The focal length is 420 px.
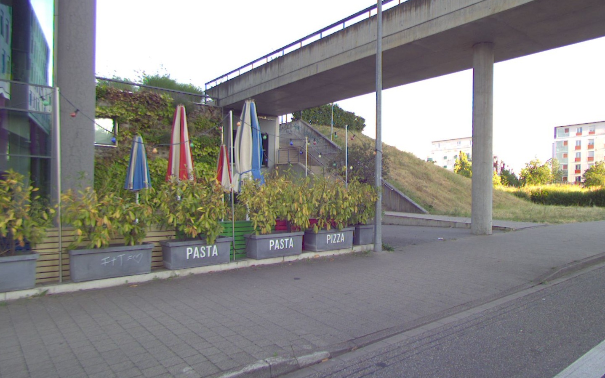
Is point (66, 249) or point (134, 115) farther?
point (134, 115)

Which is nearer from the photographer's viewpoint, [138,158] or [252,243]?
[252,243]

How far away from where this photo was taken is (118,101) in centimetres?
1900

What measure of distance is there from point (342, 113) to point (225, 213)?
2424cm

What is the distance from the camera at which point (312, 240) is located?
8.26 metres

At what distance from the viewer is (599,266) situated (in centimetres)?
747

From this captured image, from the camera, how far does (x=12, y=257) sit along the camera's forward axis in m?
5.33

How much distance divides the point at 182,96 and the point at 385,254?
18.9m

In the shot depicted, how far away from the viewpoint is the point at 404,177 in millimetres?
23880

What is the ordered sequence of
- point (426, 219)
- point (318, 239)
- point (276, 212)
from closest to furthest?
point (276, 212)
point (318, 239)
point (426, 219)

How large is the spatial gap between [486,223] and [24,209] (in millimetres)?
10925

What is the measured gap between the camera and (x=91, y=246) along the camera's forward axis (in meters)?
6.16

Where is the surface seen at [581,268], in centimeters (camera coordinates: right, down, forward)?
(517, 142, 733)

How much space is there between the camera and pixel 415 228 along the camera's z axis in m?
13.9

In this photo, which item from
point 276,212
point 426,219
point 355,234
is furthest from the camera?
point 426,219

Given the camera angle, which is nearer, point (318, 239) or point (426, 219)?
point (318, 239)

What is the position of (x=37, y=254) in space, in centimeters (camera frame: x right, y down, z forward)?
(-326, 77, 547)

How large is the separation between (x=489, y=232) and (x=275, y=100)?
12.4 m

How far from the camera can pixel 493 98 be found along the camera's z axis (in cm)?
1196

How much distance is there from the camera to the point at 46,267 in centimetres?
599

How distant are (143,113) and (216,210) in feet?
47.1

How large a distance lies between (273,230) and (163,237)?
6.56 feet

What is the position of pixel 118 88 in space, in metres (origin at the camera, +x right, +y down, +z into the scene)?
(-9.45, -5.04, 22.56)
